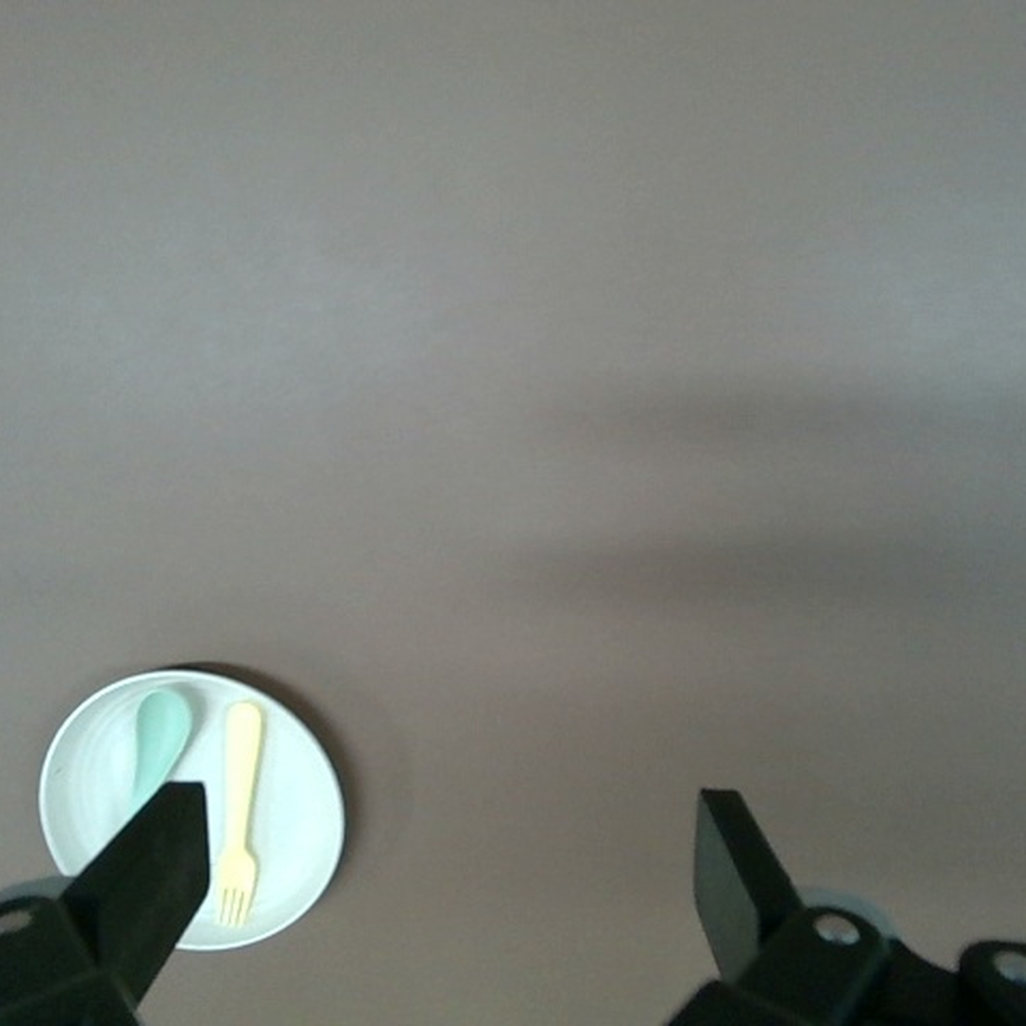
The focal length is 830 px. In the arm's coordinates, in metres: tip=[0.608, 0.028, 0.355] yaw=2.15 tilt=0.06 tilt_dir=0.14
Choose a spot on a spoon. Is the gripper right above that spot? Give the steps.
Spoon: at (165, 714)
Where the gripper would land: (506, 538)
Error right in the image ≈ -0.226 m
Error up in the image ≈ -0.114 m
Image right, in the arm's axes = (cos(yaw), sin(yaw)) = (cos(2.15), sin(2.15)) = (-0.547, 0.837)
Image up, in the arm's axes = (-sin(yaw), cos(yaw)) = (-0.837, -0.547)
Move = error right * image right + error up * image up = -0.226 * (-0.547, 0.837) + (-0.114) * (-0.837, -0.547) = (0.219, -0.127) m
New position = tip + move = (0.608, 0.028) + (0.219, -0.127) = (0.827, -0.099) m
Length of the move = sqrt(0.219^2 + (-0.127)^2) = 0.253 m
Lined up (within 0.02 m)? 0.253 >= 0.02, so no
